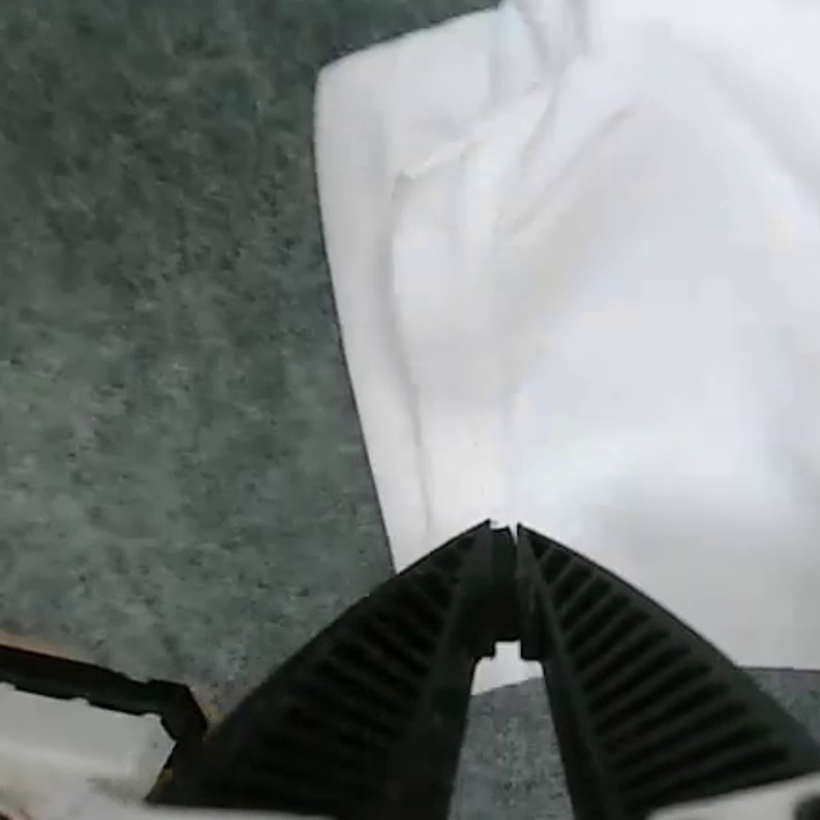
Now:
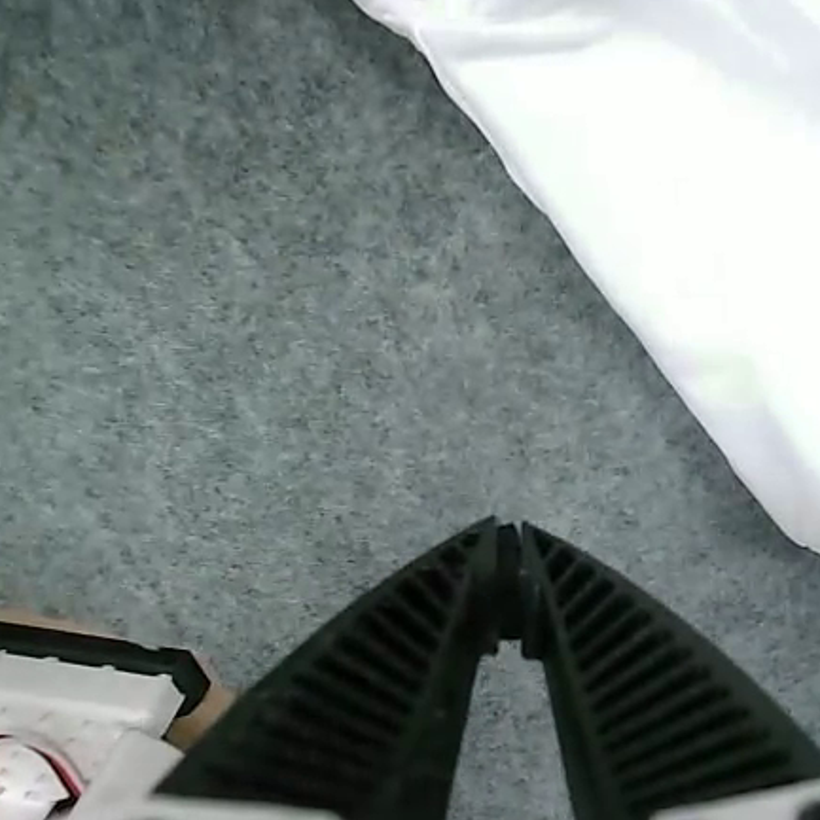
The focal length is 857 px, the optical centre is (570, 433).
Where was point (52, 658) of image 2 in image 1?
[6, 684]
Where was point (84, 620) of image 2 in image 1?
[55, 639]
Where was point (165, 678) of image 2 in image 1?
[153, 719]
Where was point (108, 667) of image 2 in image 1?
[81, 701]
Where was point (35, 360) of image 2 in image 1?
[21, 300]
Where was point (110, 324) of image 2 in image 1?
[130, 260]
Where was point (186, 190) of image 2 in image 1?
[256, 83]
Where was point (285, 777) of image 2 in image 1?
on the gripper
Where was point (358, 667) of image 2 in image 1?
on the gripper
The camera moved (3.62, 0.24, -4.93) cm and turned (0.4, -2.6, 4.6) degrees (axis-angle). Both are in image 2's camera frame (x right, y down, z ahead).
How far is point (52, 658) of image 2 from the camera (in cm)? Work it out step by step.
In image 1: (6, 684)
Lens distortion: small
Without the rotation = (6, 684) rotated by (-0.4, 2.6, -4.6) degrees = (80, 725)
Disparity in y = 725 - 658 = 67 px
Pixels from centre = 725 - 433 = 292 px
Depth = (focal length * move down - pixels from centre * move ahead) / disparity = (857 * 0.24 - 292 * (-4.93)) / 67 = (205.68 - (-1439.56)) / 67 = 1645.24 / 67 = 24.6 cm
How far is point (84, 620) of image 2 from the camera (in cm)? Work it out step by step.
In image 1: (55, 639)
Lens distortion: small
Without the rotation = (55, 639) rotated by (-0.4, 2.6, -4.6) degrees = (123, 678)
Disparity in y = 678 - 620 = 58 px
Pixels from centre = 678 - 433 = 245 px
Depth = (focal length * move down - pixels from centre * move ahead) / disparity = (857 * 0.24 - 245 * (-4.93)) / 58 = (205.68 - (-1207.85)) / 58 = 1413.53 / 58 = 24.4 cm
